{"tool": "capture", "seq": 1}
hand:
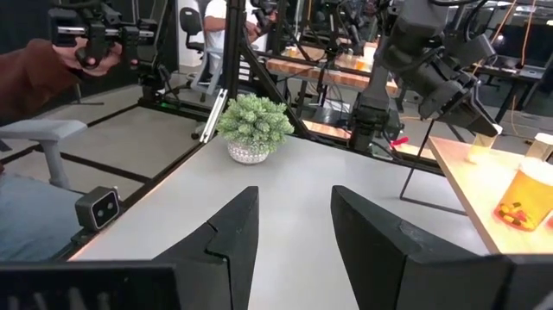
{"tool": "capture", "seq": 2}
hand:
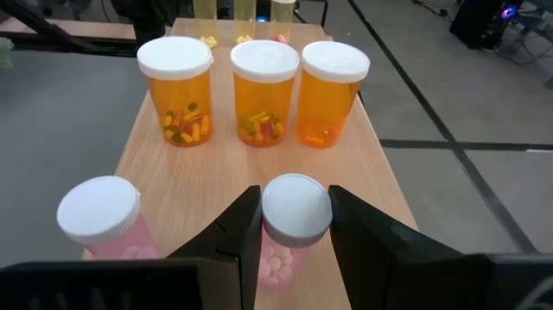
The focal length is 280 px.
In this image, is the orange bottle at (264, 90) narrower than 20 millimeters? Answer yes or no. No
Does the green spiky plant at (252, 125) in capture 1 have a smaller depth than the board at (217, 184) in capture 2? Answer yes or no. No
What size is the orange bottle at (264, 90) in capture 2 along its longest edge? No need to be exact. 78 millimeters
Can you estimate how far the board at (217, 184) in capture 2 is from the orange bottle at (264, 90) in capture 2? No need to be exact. 72 millimeters
